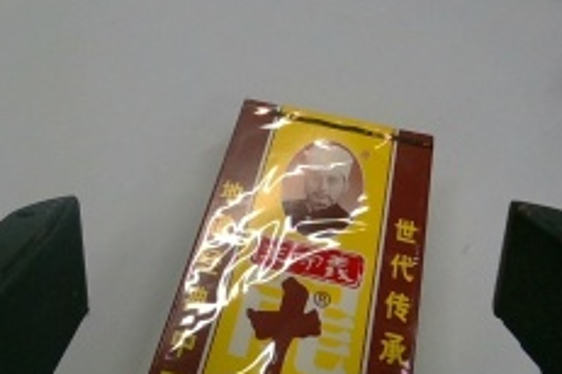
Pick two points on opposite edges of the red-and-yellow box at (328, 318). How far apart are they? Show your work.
True size ≈ 5.7 cm
Endpoints: (178, 292), (415, 334)
Size in pixels = √((415 - 178)² + (334 - 292)²) = 241 px
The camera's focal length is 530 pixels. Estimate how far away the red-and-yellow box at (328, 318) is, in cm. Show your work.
Depth = focal length × true size / size in pixels = 530 × 5.7 / 241 = 12.5 cm
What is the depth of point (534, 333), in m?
0.083
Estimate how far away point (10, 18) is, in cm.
21.7
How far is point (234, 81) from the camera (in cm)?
19.7
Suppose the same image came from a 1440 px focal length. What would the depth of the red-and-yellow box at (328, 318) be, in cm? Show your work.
Depth = focal length × true size / size in pixels = 1440 × 5.7 / 241 = 34.1 cm
